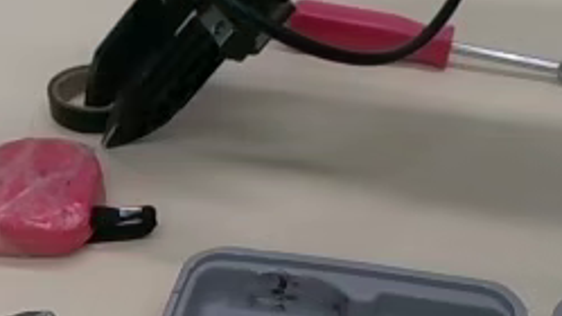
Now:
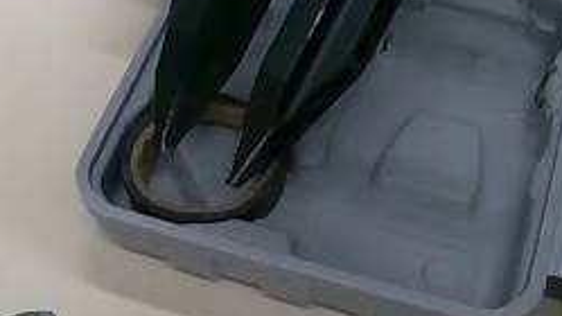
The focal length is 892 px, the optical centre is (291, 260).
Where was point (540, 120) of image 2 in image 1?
out of view
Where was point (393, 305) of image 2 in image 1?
out of view
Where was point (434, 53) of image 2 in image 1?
out of view
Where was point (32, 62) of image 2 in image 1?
out of view
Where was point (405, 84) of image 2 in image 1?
out of view
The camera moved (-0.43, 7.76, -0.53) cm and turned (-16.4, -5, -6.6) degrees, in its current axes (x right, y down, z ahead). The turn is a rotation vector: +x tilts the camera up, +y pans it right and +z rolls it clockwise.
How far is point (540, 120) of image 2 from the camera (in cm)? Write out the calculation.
In image 1: out of view, so can't triangulate
Depth by eye ≈ 24.9 cm
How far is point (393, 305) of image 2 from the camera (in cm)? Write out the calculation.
In image 1: out of view, so can't triangulate
Depth by eye ≈ 21.1 cm
